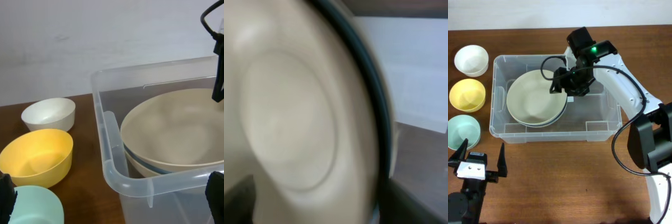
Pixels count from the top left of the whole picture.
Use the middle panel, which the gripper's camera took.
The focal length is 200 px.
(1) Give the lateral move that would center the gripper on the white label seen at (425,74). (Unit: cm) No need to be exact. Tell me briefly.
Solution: Roughly 8 cm right.
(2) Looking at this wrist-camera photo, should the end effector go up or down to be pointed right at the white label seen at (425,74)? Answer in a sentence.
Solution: Nudge it up.
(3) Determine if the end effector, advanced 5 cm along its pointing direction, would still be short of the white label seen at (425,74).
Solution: Yep.
